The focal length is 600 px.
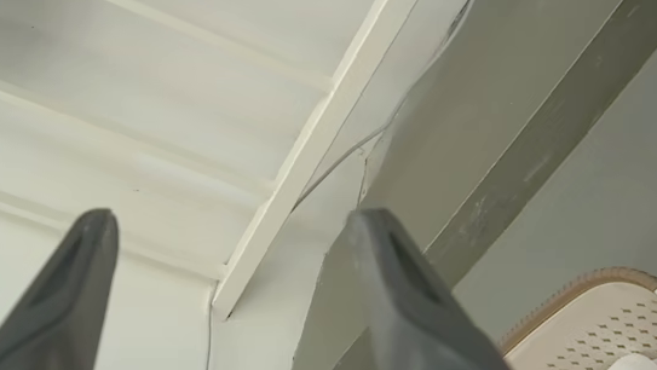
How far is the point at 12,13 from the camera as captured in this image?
0.935 m

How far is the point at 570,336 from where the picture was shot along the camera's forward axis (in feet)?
1.798

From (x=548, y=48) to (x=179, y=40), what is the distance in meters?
0.577

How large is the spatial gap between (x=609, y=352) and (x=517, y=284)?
0.216 metres

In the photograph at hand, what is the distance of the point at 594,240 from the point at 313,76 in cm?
38.8

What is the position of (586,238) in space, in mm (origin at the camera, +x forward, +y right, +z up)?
(703, 277, -59)

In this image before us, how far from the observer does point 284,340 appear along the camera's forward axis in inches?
42.87

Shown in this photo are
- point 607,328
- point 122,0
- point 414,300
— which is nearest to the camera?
point 414,300

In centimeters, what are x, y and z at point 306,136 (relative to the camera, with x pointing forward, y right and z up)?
(88.4, -3.2, 7.2)

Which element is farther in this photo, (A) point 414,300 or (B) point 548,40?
(B) point 548,40

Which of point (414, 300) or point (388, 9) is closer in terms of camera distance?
point (414, 300)

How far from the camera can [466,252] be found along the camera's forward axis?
0.839 metres

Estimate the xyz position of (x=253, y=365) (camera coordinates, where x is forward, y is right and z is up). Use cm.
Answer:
(105.5, -13.2, -32.5)

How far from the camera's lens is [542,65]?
0.754 m

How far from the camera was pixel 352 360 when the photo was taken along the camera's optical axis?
3.076 feet

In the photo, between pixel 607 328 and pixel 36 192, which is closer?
pixel 607 328

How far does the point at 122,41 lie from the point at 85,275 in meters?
0.993

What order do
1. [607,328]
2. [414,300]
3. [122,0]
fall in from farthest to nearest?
[122,0] > [607,328] > [414,300]

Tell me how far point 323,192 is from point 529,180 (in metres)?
0.452

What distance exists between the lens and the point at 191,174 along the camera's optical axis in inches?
41.49

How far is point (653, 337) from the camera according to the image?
1.772 feet

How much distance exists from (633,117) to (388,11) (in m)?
0.302

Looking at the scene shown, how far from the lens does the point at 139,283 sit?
0.984 metres
